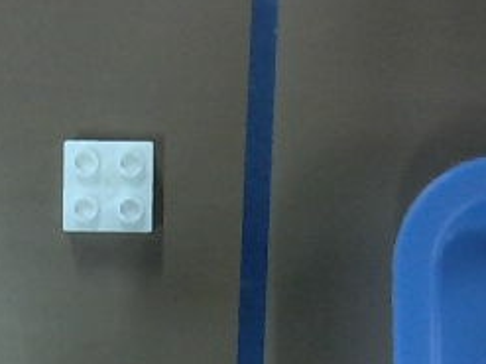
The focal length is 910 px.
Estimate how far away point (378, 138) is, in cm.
34.2
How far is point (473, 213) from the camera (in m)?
0.332
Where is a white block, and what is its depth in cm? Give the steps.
Location: (107, 176)
Endpoints: (108, 140), (108, 231)
Span in the image = 231 - 140 = 91 px
Actual span: about 3.2 cm
Distance = focal length * actual span / span in the image = 910 * 3.2 / 91 = 32.0 cm
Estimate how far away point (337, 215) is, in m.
0.343
